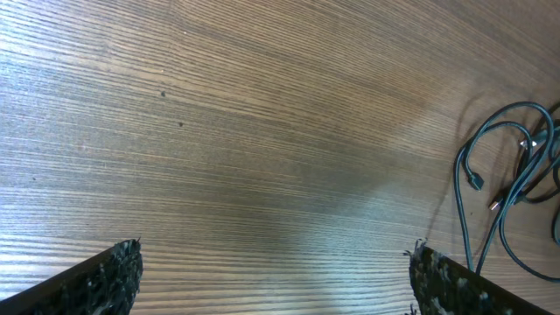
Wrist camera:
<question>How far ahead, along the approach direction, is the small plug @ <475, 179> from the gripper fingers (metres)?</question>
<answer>0.240 meters</answer>
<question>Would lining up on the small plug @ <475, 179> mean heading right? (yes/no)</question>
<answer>yes</answer>
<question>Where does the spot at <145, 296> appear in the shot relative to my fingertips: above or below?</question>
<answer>below</answer>
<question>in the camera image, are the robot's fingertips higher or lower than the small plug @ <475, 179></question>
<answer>lower</answer>
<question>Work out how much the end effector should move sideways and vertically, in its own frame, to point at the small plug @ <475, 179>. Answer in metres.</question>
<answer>right: 0.249 meters; down: 0.110 meters</answer>
